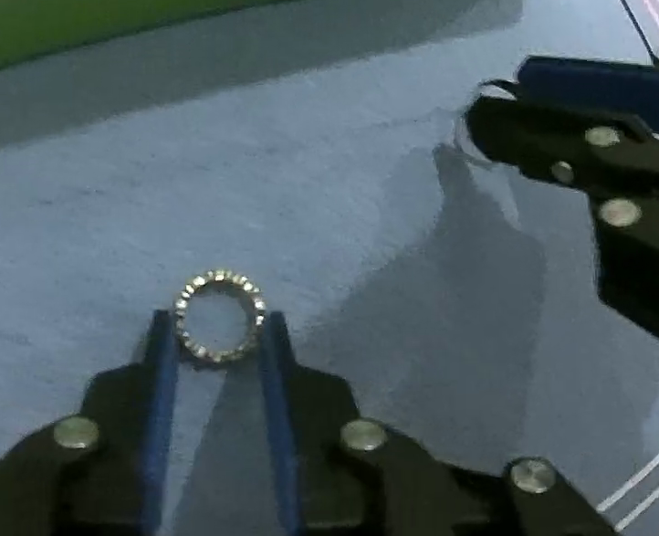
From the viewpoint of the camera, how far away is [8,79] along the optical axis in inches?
4.86

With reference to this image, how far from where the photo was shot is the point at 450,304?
0.154 meters

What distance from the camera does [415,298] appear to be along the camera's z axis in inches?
5.93

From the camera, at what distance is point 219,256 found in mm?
136

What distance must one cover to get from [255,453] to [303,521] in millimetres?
64

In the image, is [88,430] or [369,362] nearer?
[88,430]

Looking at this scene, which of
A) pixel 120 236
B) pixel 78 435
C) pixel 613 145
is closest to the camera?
pixel 78 435

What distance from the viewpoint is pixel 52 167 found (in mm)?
125

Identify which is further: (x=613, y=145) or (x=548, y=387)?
(x=548, y=387)

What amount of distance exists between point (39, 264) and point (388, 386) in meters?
0.093

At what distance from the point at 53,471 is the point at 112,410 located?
0.064 feet

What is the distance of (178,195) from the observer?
0.441 feet

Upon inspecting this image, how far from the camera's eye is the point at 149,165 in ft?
0.436

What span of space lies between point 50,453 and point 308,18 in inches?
5.29

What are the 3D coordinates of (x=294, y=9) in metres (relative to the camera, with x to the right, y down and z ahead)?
(-0.008, -0.075, 0.152)

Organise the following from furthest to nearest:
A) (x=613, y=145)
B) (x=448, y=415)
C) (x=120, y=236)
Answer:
1. (x=448, y=415)
2. (x=120, y=236)
3. (x=613, y=145)

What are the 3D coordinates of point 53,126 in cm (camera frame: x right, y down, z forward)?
(-6.9, -3.5, 12.6)

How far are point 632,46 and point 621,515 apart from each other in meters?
0.180

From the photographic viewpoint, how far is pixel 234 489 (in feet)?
0.424

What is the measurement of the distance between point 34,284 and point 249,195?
2.29 inches

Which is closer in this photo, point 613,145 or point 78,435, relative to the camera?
point 78,435

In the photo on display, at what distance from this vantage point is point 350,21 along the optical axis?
0.157m

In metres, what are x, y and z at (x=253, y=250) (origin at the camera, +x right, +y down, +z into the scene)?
(-0.019, -0.004, 0.139)
